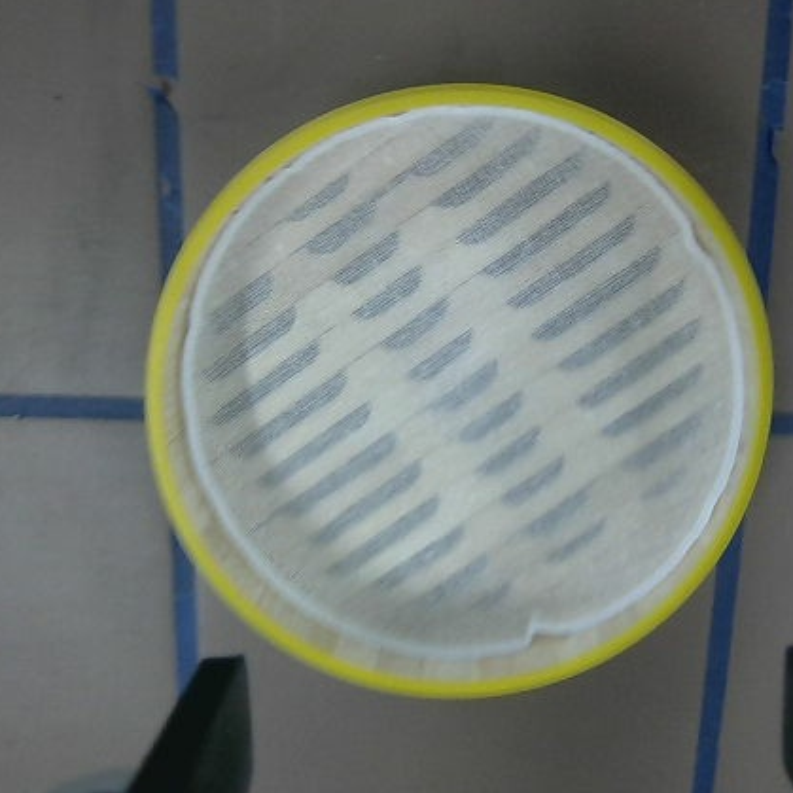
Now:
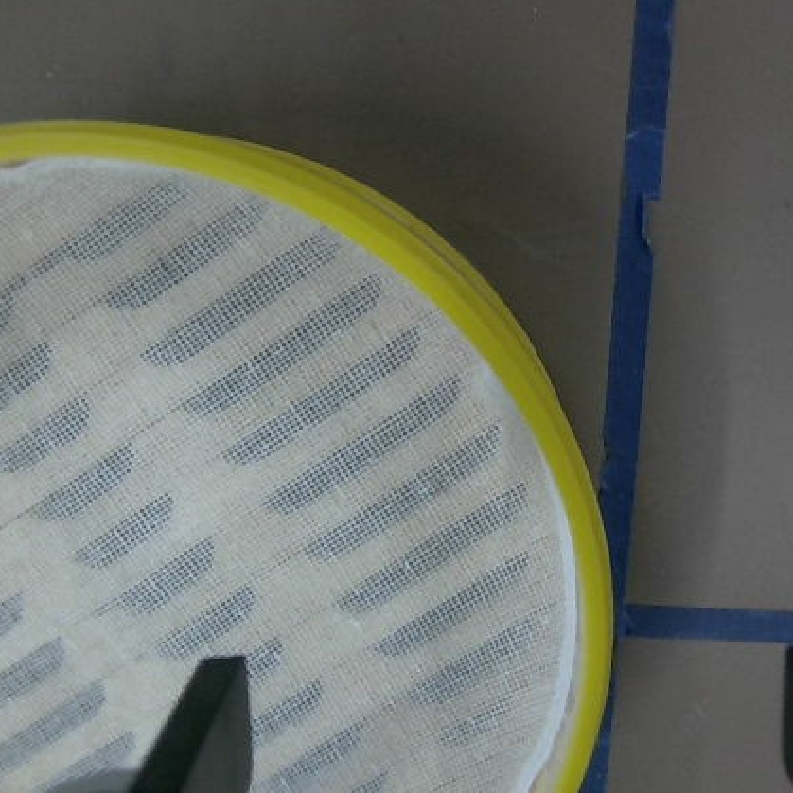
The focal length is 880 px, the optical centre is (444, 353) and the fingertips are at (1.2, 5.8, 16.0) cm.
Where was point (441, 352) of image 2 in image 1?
[652, 229]
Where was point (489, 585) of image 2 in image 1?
[679, 385]
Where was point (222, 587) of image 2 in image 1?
[503, 392]
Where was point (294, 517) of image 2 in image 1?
[552, 343]
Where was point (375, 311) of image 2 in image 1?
[609, 204]
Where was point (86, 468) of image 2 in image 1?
[418, 314]
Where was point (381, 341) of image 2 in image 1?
[612, 224]
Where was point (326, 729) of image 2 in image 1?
[567, 489]
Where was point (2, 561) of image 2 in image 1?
[361, 378]
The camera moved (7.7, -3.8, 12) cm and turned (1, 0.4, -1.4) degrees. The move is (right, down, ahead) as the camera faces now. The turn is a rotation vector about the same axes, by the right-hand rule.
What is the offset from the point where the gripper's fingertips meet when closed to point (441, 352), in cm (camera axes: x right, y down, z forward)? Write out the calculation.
In image 1: (652, 229)
Lens distortion: small
With the camera's turn undone = (652, 229) rotated by (-1, -0.4, 1.4) degrees = (648, 250)
Parallax in x = 648 - 441 = 207 px
Pixels from centre = 648 - 444 = 204 px
Depth = (focal length * move right - pixels from centre * move ahead) / parallax = (880 * 7.7 - 204 * 12) / 207 = (6776 - 2448) / 207 = 4328 / 207 = 20.9 cm
Right of the camera = (x - centre x) * depth / focal length = (441 - 444) * 20.9 / 880 = -0.1 cm
Down from the camera = (y - centre y) * depth / focal length = (352 - 353) * 20.9 / 880 = 0.0 cm
From the fingertips = (right, down, depth) - fingertips = (-0.1, 0.0, 20.9) - (1.2, 5.8, 16.0) = (-1.3, -5.8, 4.9) cm
Is that point where the fingertips would close? no
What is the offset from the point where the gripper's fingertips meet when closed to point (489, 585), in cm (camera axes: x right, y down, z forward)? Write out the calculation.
In image 1: (679, 385)
Lens distortion: small
With the camera's turn undone = (679, 385) rotated by (-1, -0.4, 1.4) degrees = (672, 406)
Parallax in x = 672 - 489 = 183 px
Pixels from centre = 672 - 444 = 228 px
Depth = (focal length * move right - pixels from centre * move ahead) / parallax = (880 * 7.7 - 228 * 12) / 183 = (6776 - 2736) / 183 = 4040 / 183 = 22.1 cm
Right of the camera = (x - centre x) * depth / focal length = (489 - 444) * 22.1 / 880 = 1.1 cm
Down from the camera = (y - centre y) * depth / focal length = (585 - 353) * 22.1 / 880 = 5.8 cm
From the fingertips = (right, down, depth) - fingertips = (1.1, 5.8, 22.1) - (1.2, 5.8, 16.0) = (-0.1, 0.0, 6.1) cm
Is that point where the fingertips would close? no
